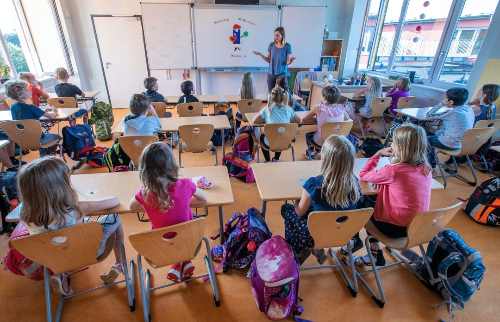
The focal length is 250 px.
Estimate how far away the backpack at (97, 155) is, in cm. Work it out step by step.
Edges: (99, 146), (95, 166)
Real span ≈ 28.2 cm
Span in pixels = √((99 − 95)² + (166 − 146)²) = 20 px
Depth = focal length × real span ÷ span in pixels = 250 × 28.2 ÷ 20 = 352.5 cm
